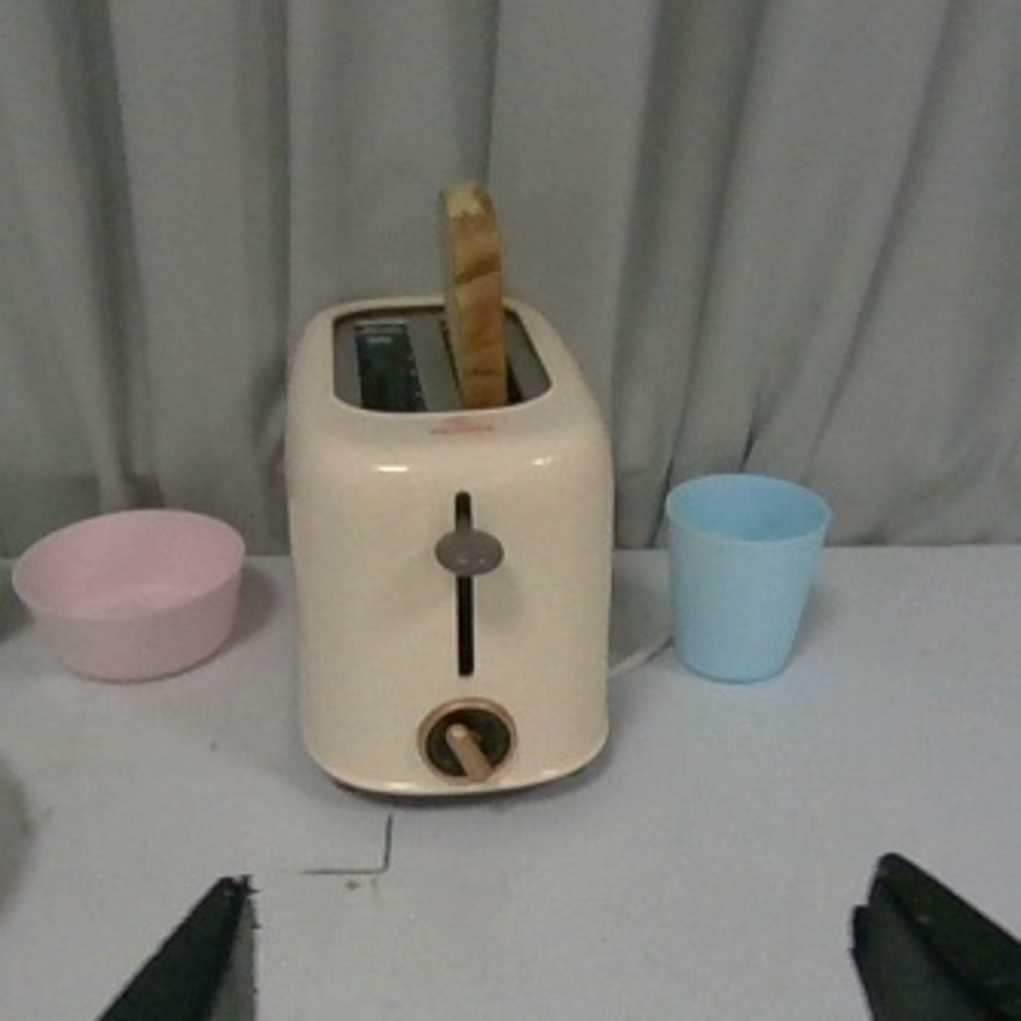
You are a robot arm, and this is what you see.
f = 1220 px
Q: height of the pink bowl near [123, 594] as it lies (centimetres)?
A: 4.5 centimeters.
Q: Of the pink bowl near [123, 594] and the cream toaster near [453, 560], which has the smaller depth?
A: The cream toaster.
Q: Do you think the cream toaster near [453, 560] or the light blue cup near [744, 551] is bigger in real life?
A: The cream toaster.
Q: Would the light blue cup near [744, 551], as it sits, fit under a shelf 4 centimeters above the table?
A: No.
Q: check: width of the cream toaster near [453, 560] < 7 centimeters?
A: No.
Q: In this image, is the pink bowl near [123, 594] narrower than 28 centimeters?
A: Yes.
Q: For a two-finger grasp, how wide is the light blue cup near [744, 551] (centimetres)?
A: 6.6 centimeters.
